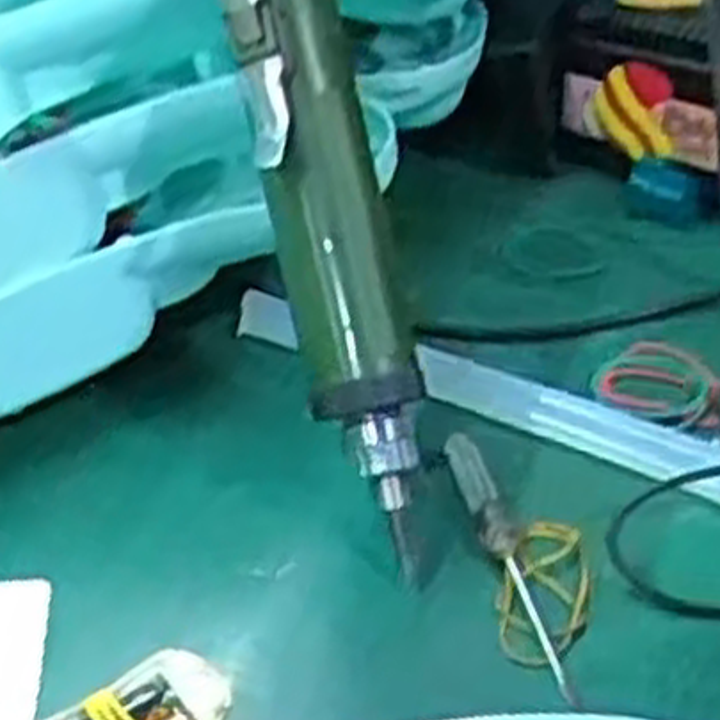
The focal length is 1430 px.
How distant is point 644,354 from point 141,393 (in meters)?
0.21

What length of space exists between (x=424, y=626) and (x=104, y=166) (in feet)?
0.66

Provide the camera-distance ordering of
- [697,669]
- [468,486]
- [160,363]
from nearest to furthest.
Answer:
[697,669] → [468,486] → [160,363]

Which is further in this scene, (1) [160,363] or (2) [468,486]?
(1) [160,363]

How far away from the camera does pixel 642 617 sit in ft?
1.62

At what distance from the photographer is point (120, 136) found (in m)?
0.51

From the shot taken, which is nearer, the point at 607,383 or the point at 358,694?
the point at 358,694

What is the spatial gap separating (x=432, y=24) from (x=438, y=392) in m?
0.17

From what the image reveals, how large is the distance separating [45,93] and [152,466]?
0.18 metres

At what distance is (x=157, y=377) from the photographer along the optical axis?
0.61m

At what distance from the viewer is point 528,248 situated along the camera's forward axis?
0.64 metres

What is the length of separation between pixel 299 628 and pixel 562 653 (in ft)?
0.31

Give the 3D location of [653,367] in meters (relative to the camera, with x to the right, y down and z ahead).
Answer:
(0.117, 0.003, 0.581)

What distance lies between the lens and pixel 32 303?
518 mm

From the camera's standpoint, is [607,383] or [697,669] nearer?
[697,669]

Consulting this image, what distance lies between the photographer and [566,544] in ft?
1.69

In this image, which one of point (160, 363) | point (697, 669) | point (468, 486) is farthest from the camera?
point (160, 363)

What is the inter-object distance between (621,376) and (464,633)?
137 mm

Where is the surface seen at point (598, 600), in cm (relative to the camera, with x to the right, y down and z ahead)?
(8.2, 8.3, 49.7)

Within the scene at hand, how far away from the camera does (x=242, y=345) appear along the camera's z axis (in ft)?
2.01

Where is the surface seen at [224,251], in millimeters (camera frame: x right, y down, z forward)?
(-51, -41, 543)

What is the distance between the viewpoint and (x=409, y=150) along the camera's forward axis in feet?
2.23

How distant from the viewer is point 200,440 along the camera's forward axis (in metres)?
0.61
